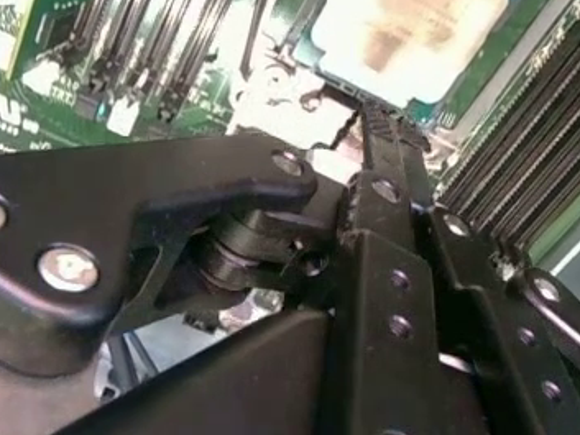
**What depth does the camera see the cpu at (423, 10) at, in inches?**
6.7 inches

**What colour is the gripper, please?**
Black

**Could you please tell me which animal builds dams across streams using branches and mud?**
The beaver

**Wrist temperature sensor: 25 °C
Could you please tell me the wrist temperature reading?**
25 °C

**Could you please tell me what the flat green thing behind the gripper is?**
It is a circuit board, likely a computer motherboard.

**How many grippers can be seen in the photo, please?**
One

